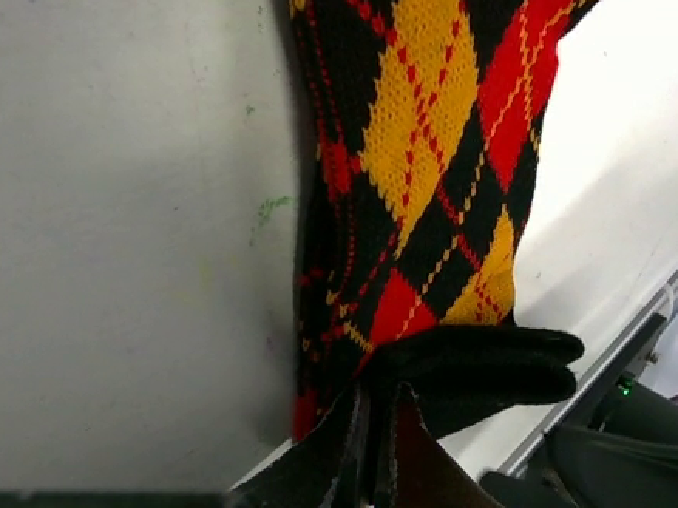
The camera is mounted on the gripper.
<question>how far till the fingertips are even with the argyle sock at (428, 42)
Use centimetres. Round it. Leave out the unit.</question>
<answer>2</answer>
